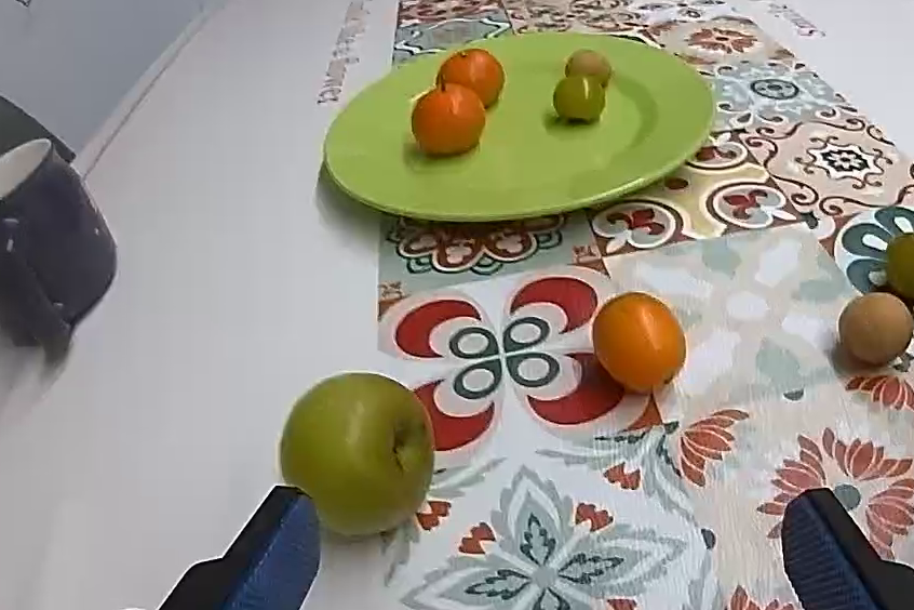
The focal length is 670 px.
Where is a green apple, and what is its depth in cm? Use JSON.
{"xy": [357, 437], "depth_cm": 17.9}
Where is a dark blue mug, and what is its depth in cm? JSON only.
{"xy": [30, 242], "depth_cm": 25.6}
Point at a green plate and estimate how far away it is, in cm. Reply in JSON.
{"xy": [635, 156], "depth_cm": 32.5}
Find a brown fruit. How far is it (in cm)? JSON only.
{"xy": [875, 329], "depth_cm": 22.0}
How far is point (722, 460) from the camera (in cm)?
21.2
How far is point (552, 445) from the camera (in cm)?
22.3
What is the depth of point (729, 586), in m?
0.18
